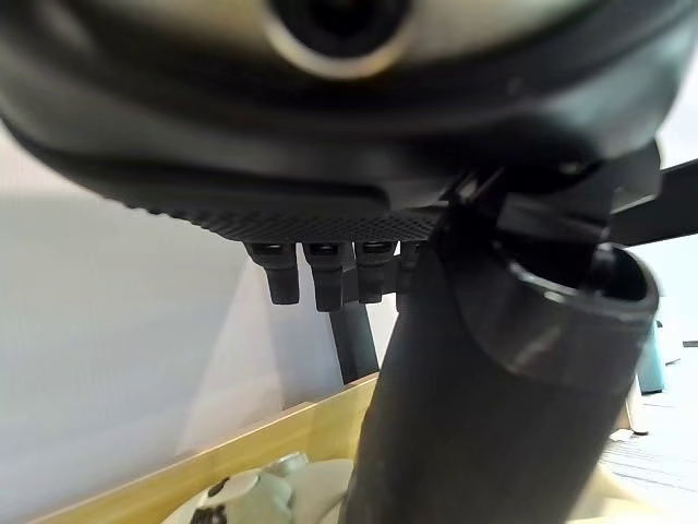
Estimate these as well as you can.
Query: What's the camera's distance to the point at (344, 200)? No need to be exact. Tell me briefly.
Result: The point at (344, 200) sits about 6 cm away.
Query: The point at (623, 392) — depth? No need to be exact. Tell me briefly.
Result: The camera is 6 cm from the point at (623, 392).
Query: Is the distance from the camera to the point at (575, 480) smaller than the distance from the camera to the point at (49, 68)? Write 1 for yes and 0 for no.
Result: 0
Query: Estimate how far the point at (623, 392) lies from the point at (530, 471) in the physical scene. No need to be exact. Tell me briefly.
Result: Roughly 2 cm.
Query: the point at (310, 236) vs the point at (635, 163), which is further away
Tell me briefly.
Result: It would be the point at (310, 236).
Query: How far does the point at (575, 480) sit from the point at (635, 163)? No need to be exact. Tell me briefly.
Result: The distance is about 6 cm.
